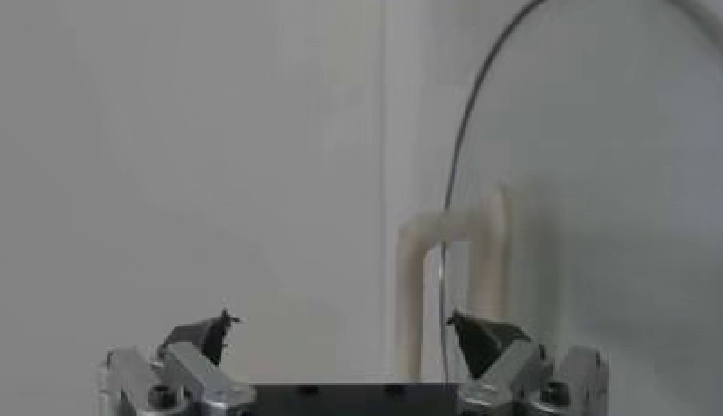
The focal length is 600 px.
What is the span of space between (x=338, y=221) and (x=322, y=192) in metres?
0.035

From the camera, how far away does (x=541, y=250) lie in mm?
300

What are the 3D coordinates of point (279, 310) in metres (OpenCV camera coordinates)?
(-0.086, 0.105, 0.614)

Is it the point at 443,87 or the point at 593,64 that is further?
the point at 443,87

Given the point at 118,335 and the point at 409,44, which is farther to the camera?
the point at 118,335

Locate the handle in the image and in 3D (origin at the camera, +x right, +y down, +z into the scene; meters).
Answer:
[492,263], at (0.070, 0.030, 0.332)

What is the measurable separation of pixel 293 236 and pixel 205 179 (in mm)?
108

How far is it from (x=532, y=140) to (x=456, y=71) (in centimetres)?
12.5

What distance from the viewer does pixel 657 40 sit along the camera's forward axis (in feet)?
0.712

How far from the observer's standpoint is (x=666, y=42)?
8.39 inches

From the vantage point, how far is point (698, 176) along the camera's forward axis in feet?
0.656

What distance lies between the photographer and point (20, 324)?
55.6 centimetres

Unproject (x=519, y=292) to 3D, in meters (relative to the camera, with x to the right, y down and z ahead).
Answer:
(0.082, 0.044, 0.321)

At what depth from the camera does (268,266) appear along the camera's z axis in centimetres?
61.2

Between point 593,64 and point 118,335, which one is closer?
point 593,64

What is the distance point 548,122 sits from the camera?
0.291 meters

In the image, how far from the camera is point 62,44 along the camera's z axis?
0.570 metres

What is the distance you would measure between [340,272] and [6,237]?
1.103ft
